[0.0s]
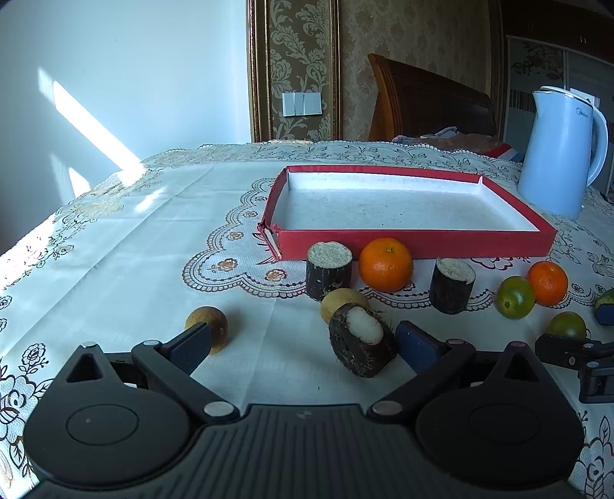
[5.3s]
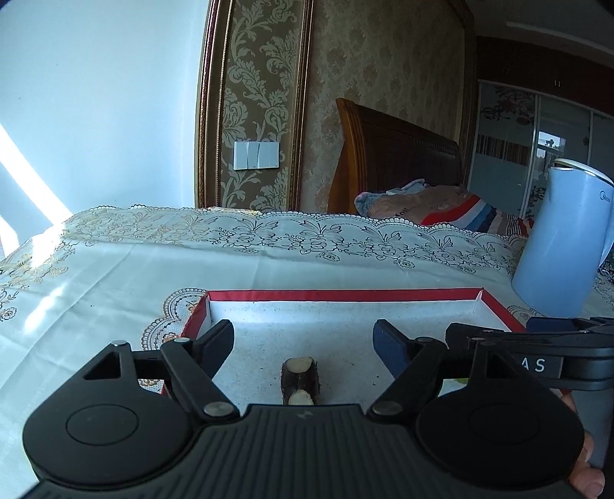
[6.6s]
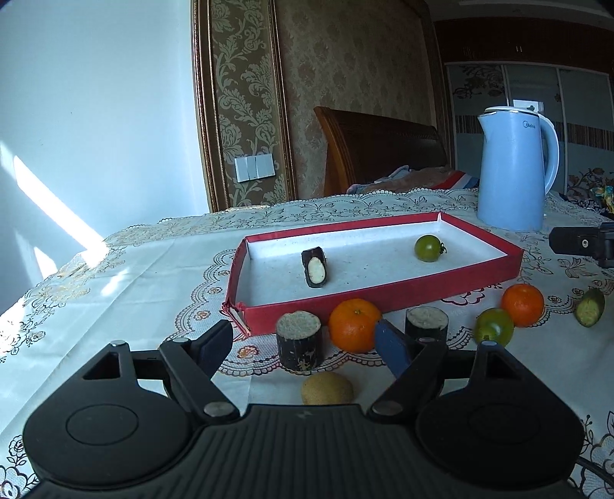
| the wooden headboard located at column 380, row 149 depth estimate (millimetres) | 1558 |
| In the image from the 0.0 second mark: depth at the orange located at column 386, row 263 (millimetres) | 201 |
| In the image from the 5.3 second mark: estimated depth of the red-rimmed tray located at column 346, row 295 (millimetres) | 279 |
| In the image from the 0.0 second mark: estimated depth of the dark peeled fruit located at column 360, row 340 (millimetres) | 135 |
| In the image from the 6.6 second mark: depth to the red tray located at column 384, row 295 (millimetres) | 237 |
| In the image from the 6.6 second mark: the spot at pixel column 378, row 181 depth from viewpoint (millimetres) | 1469 |
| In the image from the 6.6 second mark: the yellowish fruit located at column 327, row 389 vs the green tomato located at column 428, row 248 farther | green tomato |
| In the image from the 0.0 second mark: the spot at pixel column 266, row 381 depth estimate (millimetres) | 150 |
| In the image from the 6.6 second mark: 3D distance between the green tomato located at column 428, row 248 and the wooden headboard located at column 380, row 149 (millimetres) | 1408 |
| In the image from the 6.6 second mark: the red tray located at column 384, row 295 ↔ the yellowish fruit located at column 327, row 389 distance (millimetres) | 107 |
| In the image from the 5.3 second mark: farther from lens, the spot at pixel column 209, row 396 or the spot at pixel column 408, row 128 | spot at pixel column 408, row 128 |
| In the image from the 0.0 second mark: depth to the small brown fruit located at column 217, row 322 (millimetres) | 165 |
